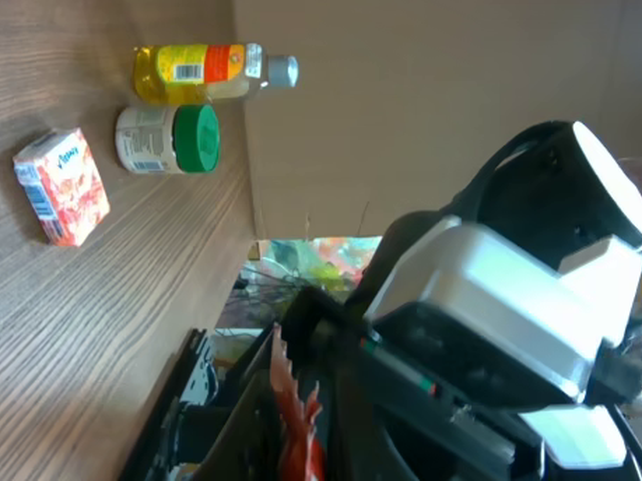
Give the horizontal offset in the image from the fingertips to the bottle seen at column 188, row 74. 118 millimetres left
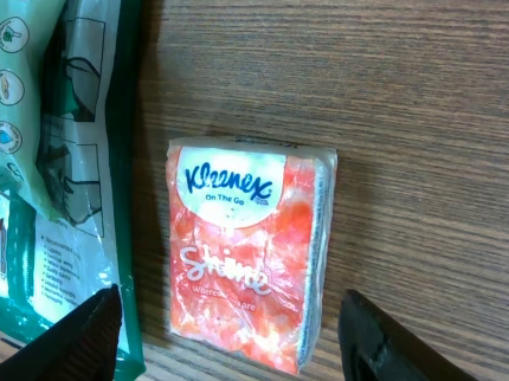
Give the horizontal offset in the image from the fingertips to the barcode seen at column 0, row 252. 121 millimetres left
